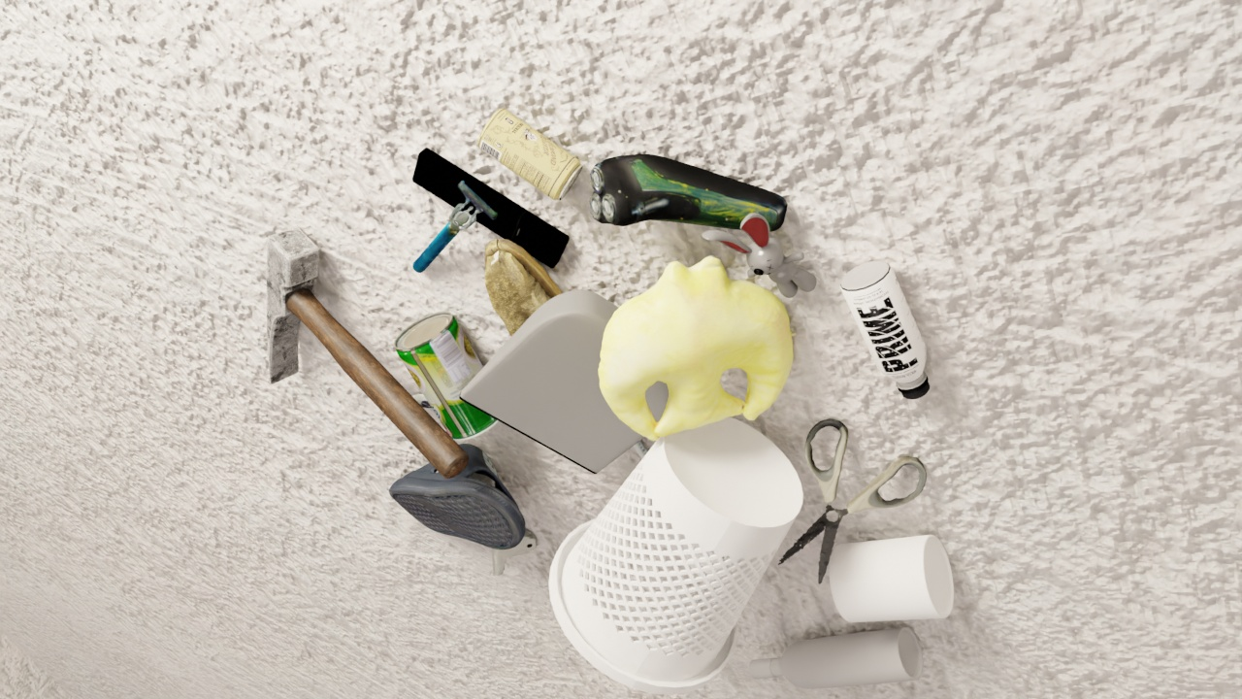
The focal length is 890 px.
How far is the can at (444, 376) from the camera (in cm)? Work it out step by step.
Edge pixels: (420, 319), (479, 434)
True size across the line of sight ≈ 13.1 cm
Size in the image = √((479 − 420)² + (434 − 319)²) = 129 px
Distance = focal length × true size ÷ size in the image = 890 × 13.1 ÷ 129 = 90.4 cm
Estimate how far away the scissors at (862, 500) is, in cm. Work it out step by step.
Edge pixels: (845, 425), (780, 563)
True size across the line of sight ≈ 13.8 cm
Size in the image = √((845 − 780)² + (563 − 425)²) = 153 px
Distance = focal length × true size ÷ size in the image = 890 × 13.8 ÷ 153 = 80.3 cm
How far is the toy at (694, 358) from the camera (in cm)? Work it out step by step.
Edge pixels: (599, 348), (794, 348)
True size across the line of sight ≈ 15.9 cm
Size in the image = 794 − 599 = 195 px
Distance = focal length × true size ÷ size in the image = 890 × 15.9 ÷ 195 = 72.6 cm
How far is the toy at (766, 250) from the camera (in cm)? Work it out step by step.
Edge pixels: (719, 229), (806, 291)
True size across the line of sight ≈ 8.2 cm
Size in the image = √((806 − 719)² + (291 − 229)²) = 107 px
Distance = focal length × true size ÷ size in the image = 890 × 8.2 ÷ 107 = 68.2 cm
